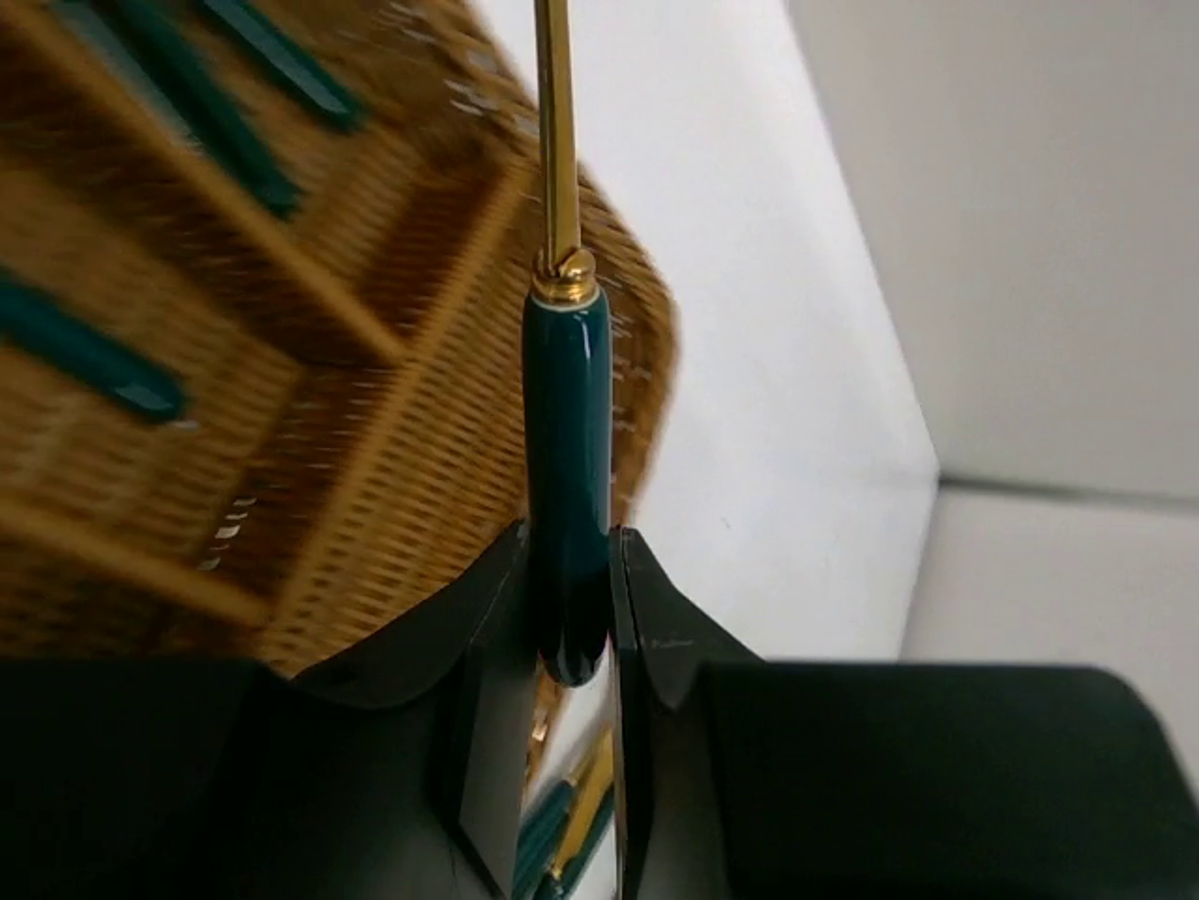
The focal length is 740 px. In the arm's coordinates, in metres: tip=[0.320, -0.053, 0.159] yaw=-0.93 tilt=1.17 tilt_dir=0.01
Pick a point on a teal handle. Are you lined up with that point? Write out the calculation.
Teal handle: at (568, 342)
Spot straight below the gripper: (303, 504)
Gap right in the picture ≈ -0.039 m (measured in the arm's xy plane; from this camera angle, the point appears right of the landing spot)
Gap up in the picture ≈ 0.034 m
Picture right, in the arm's axes = (cos(yaw), sin(yaw)) = (cos(-0.93), sin(-0.93)) = (0.598, -0.802)
Picture up, in the arm's axes = (-sin(yaw), cos(yaw)) = (0.802, 0.598)
Move = gap right · picture right + gap up · picture up = -0.039 · (0.598, -0.802) + 0.034 · (0.802, 0.598) = (0.004, 0.052) m
Goal = tip + move = (0.320, -0.053) + (0.004, 0.052) = (0.324, -0.001) m
Distance to move = √(0.004² + 0.052²) = 0.052 m
Lined up (within 0.02 m)? 0.052 ≥ 0.02, so no
